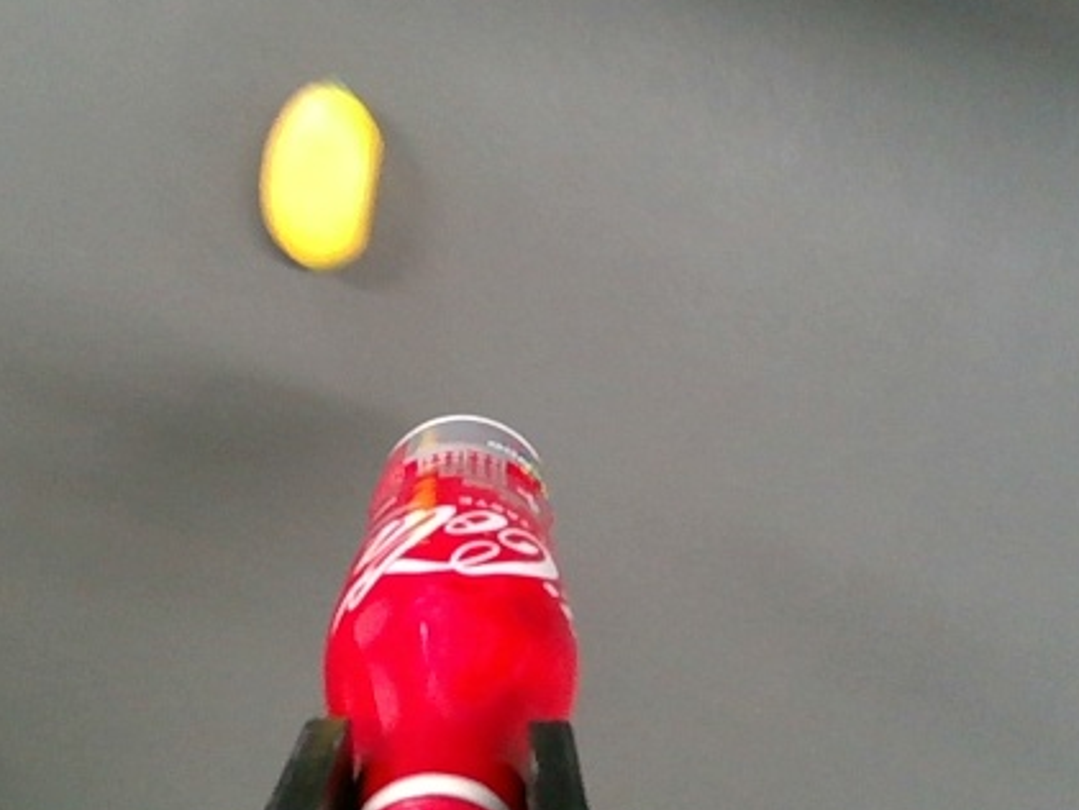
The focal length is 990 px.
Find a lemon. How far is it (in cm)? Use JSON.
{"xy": [321, 178], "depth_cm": 46.2}
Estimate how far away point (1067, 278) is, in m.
0.517
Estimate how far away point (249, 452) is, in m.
0.530
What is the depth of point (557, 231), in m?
0.505
